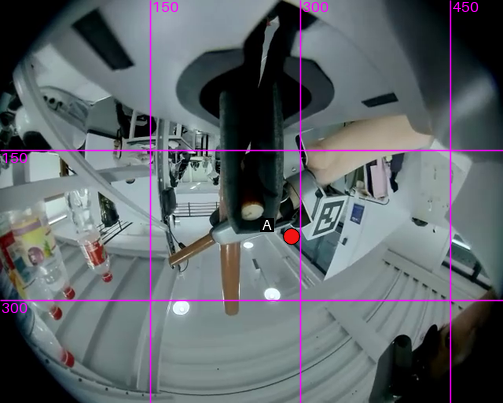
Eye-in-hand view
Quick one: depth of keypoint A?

5.56 m

